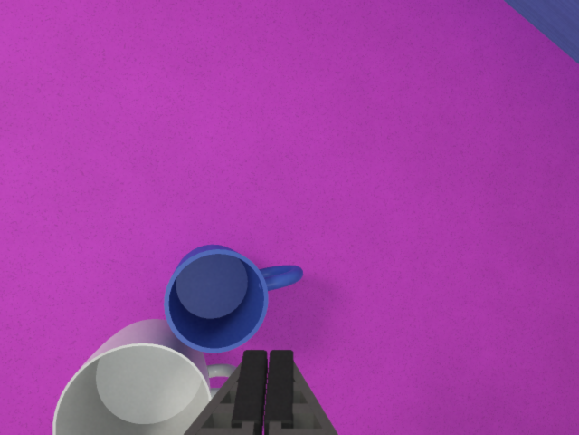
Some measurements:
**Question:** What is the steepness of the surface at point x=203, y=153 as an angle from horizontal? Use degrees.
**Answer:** 0

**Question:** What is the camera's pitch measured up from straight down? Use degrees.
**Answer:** 14

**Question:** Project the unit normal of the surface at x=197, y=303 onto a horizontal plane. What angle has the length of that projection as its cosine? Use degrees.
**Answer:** 90

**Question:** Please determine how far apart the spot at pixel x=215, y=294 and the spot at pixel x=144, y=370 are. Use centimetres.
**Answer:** 8.6

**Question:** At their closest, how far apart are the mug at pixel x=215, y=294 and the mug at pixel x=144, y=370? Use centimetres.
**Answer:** 0.8

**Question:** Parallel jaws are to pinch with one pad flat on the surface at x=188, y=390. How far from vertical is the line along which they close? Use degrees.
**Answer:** 0

